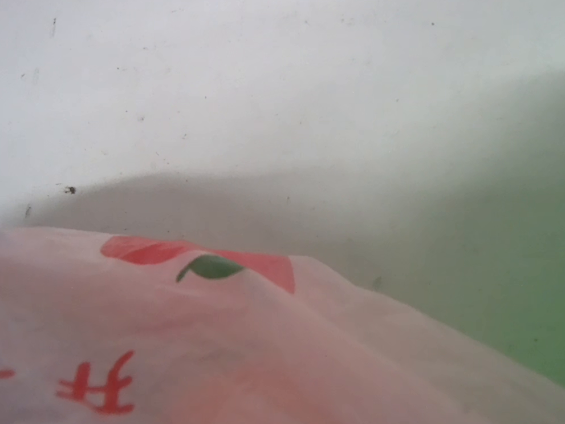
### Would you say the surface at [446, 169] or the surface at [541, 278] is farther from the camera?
The surface at [446, 169].

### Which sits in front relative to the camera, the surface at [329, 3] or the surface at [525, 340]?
The surface at [525, 340].

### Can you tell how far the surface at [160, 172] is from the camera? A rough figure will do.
190 millimetres.

